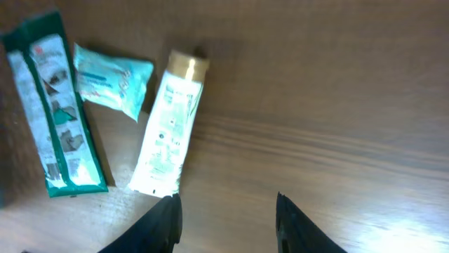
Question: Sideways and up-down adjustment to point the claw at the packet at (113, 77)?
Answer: left: 15.1 centimetres and up: 0.2 centimetres

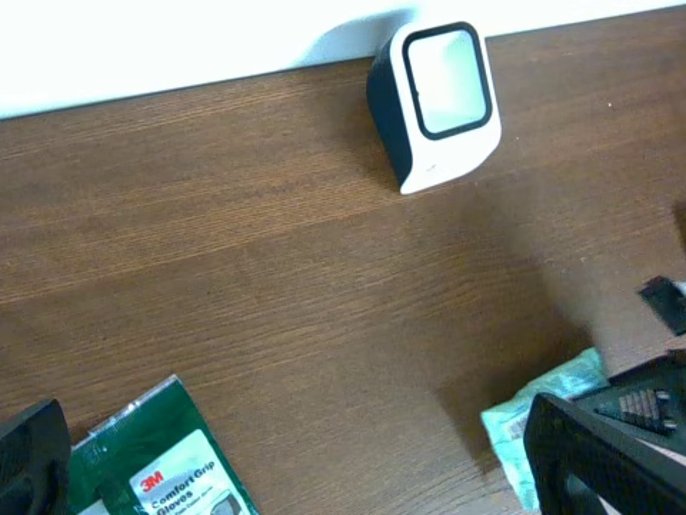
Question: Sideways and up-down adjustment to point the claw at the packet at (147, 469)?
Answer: left: 11.1 centimetres and down: 21.4 centimetres

